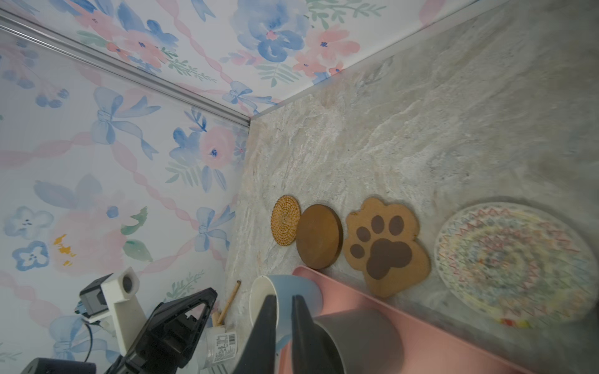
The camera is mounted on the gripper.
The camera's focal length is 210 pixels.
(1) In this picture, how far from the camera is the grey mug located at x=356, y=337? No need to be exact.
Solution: 9 in
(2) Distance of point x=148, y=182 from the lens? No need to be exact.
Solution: 25 in
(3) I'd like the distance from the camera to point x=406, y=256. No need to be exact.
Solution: 10 in
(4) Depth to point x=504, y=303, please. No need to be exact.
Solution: 8 in
